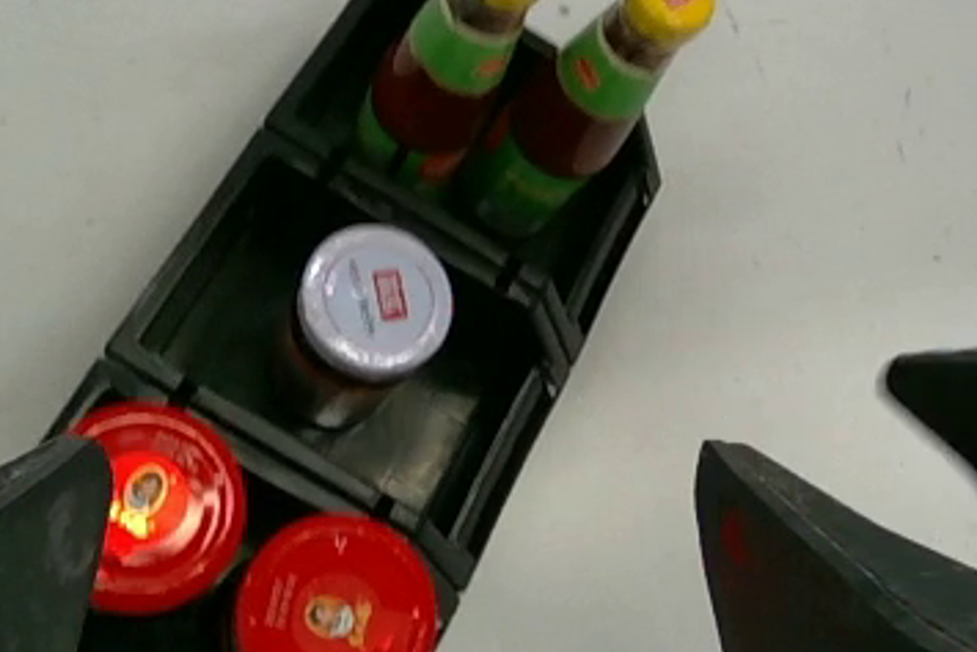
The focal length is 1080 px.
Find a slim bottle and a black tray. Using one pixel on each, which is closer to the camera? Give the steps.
Slim bottle: pixel (436, 83), depth ≈ 42.9 cm
Black tray: pixel (320, 89), depth ≈ 48.7 cm
Comparison: 42.9 < 48.7
Answer: slim bottle
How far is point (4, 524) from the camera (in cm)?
11.6
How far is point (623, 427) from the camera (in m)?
0.552
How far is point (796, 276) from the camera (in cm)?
61.1
